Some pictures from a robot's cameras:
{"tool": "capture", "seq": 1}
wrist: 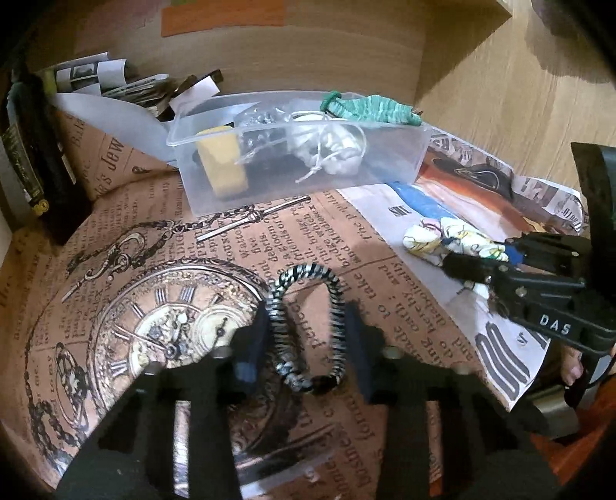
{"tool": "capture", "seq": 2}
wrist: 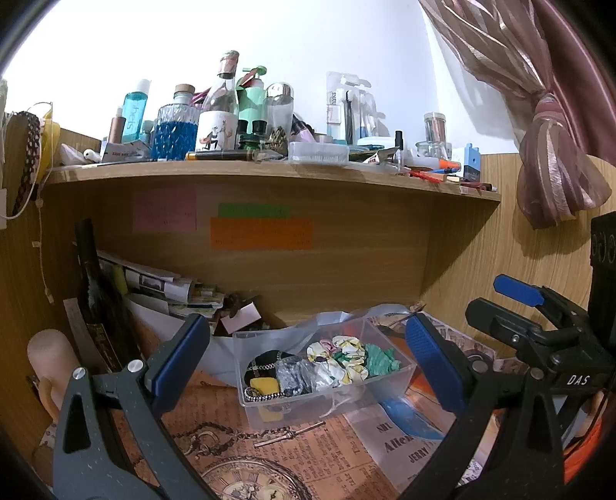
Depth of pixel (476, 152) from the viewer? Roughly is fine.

around 14 inches

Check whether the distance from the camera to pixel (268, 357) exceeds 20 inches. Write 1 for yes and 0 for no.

0

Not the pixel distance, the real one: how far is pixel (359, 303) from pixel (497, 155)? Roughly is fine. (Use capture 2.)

around 18 inches

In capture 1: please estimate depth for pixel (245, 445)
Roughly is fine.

around 3 inches

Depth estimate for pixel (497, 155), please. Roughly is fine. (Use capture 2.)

around 13 inches

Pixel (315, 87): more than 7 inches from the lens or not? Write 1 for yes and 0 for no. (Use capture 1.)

1

